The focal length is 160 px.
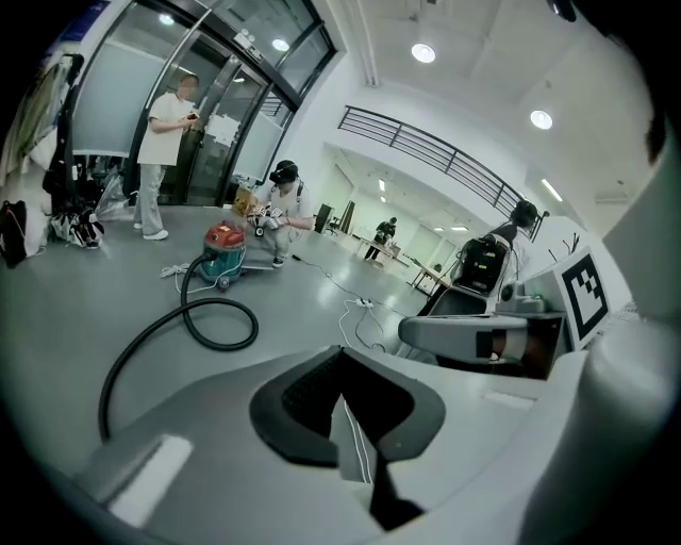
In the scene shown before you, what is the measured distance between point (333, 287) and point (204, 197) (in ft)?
9.14

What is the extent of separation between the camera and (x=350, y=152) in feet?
12.89

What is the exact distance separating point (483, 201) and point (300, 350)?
4.95m

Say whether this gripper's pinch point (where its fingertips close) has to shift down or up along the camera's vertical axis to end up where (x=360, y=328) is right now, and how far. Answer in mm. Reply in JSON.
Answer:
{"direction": "down", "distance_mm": 507}

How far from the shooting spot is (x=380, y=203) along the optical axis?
7002 mm

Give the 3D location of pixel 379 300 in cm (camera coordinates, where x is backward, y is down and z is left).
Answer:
(-224.6, 44.9, -57.2)

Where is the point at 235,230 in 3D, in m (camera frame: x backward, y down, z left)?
(-1.028, -0.285, 0.753)

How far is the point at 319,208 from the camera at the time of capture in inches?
225.29

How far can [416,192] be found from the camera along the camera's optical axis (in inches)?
173.24

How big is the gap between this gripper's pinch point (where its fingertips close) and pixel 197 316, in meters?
1.11

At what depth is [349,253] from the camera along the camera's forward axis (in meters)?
4.00

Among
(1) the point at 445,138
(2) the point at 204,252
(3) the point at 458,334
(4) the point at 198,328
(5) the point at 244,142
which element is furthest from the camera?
(1) the point at 445,138

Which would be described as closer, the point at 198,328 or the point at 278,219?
the point at 198,328

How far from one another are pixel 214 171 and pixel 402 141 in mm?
4327

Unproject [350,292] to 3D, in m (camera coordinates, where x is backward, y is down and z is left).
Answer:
(-2.070, 0.295, -0.144)

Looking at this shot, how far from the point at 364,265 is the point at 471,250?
280.0 centimetres

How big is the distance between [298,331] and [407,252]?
716.2 centimetres

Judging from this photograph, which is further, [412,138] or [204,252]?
[412,138]

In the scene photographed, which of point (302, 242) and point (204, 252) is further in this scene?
point (302, 242)

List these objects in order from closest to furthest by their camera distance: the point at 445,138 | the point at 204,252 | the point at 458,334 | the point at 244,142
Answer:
1. the point at 458,334
2. the point at 204,252
3. the point at 244,142
4. the point at 445,138

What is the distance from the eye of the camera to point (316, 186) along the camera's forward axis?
476.1cm

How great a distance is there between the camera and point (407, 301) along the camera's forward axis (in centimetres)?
276.9

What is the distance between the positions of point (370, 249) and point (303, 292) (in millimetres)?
3836

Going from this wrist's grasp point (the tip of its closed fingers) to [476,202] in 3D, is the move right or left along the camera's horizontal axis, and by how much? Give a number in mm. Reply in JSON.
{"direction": "right", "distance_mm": 3405}

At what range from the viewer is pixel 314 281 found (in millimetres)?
1875

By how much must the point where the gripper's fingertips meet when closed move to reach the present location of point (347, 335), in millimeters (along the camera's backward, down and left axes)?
(-1181, 506, -58)

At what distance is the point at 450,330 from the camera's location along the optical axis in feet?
0.32
